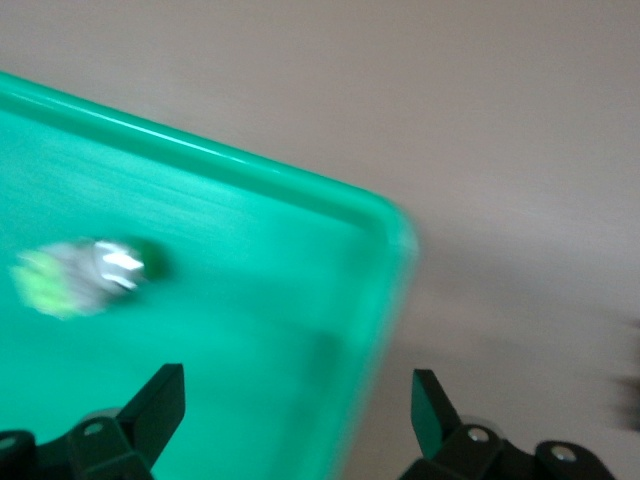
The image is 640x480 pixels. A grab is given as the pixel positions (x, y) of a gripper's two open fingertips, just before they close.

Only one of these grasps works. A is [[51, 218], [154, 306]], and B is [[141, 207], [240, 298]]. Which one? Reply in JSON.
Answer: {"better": "A", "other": "misses"}

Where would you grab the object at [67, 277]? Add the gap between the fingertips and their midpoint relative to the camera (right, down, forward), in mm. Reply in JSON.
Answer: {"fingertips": [[95, 219], [105, 319]], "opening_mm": 61, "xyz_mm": [-134, 16, 231]}

